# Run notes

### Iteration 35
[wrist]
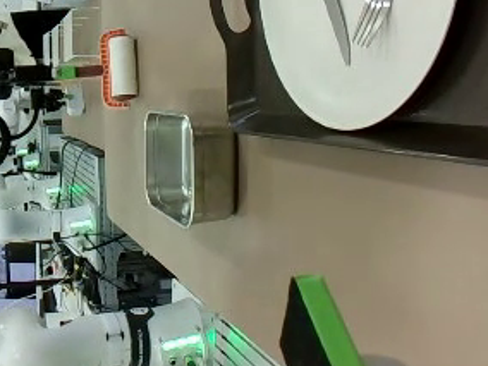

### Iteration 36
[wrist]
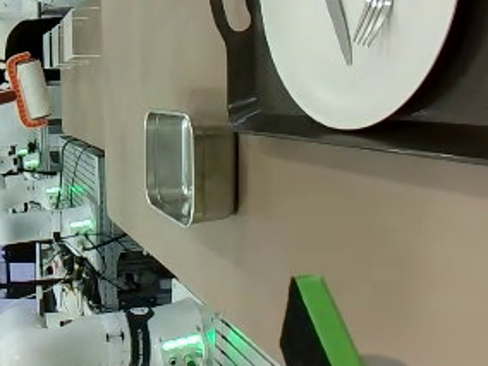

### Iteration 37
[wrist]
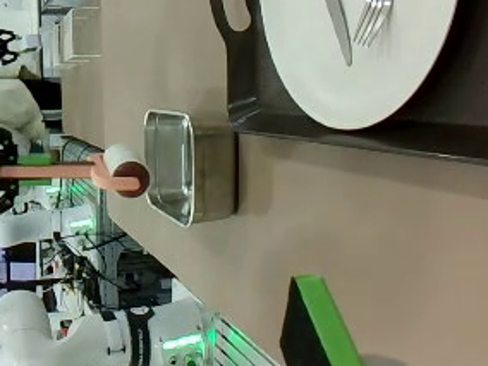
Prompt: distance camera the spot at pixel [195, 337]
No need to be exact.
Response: approximately 46 inches

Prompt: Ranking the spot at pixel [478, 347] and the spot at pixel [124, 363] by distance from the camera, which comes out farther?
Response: the spot at pixel [124, 363]

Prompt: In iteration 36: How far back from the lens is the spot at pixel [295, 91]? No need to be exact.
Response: approximately 20 inches

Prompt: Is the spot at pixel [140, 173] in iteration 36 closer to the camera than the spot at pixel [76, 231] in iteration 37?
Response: yep

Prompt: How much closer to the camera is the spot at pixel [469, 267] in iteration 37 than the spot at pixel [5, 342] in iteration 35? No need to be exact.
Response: 26 inches

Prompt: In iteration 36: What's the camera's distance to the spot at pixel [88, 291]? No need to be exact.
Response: approximately 94 inches

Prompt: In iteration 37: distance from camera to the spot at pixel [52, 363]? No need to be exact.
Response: approximately 41 inches

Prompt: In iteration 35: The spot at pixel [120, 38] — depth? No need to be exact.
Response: approximately 40 inches

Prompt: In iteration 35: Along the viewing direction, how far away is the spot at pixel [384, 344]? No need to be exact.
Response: approximately 18 inches

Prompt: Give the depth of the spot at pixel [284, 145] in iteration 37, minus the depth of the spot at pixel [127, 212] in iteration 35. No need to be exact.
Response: -22 inches

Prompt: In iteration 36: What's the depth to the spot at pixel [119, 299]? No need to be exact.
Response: approximately 89 inches

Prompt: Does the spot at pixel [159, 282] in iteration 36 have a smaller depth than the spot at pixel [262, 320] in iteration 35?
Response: nope

